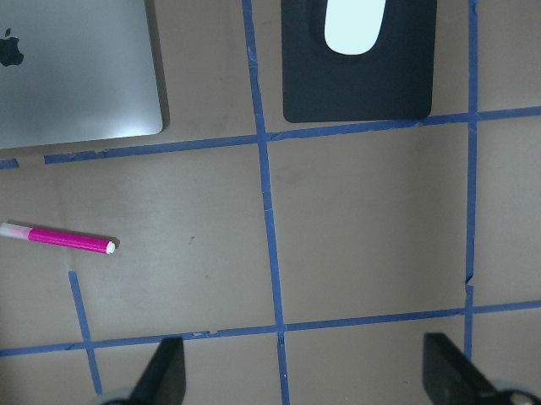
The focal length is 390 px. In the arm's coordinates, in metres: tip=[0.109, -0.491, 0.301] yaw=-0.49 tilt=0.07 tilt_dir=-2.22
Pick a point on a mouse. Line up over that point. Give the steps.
Mouse: at (355, 25)
Where the gripper would land: (286, 210)
Gap right in the picture: about 0.075 m
Gap up in the picture: about 0.201 m
Picture right, in the arm's axes = (cos(yaw), sin(yaw)) = (cos(-0.49), sin(-0.49)) = (0.882, -0.471)
Picture up, in the arm's axes = (-sin(yaw), cos(yaw)) = (0.471, 0.882)
Move = gap right * picture right + gap up * picture up = 0.075 * (0.882, -0.471) + 0.201 * (0.471, 0.882) = (0.161, 0.142) m
New position = tip + move = (0.109, -0.491) + (0.161, 0.142) = (0.270, -0.349) m
Distance to move = sqrt(0.161^2 + 0.142^2) = 0.215 m
Lined up before moving (within 0.02 m)? 0.215 >= 0.02, so no
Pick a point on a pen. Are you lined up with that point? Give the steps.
Pen: at (59, 239)
Where the gripper would land: (286, 210)
Gap right in the picture: about -0.269 m
Gap up in the picture: about -0.030 m
Picture right, in the arm's axes = (cos(yaw), sin(yaw)) = (cos(-0.49), sin(-0.49)) = (0.882, -0.471)
Picture up, in the arm's axes = (-sin(yaw), cos(yaw)) = (0.471, 0.882)
Move = gap right * picture right + gap up * picture up = -0.269 * (0.882, -0.471) + (-0.030) * (0.471, 0.882) = (-0.251, 0.100) m
New position = tip + move = (0.109, -0.491) + (-0.251, 0.100) = (-0.142, -0.391) m
Distance to move = sqrt((-0.251)^2 + 0.100^2) = 0.270 m
Lined up (within 0.02 m)? 0.270 >= 0.02, so no
